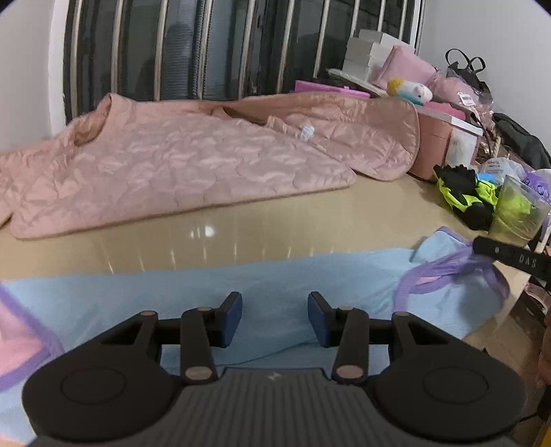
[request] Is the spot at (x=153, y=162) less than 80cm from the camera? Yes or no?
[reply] Yes.
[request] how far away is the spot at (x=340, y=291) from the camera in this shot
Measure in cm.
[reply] 18.5cm.
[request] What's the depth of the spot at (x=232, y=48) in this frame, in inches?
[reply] 26.3in.
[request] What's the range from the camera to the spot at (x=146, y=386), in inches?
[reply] 1.8in.
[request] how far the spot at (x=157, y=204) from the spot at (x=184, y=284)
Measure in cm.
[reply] 12.5cm.
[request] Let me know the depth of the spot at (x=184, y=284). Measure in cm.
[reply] 17.5cm.
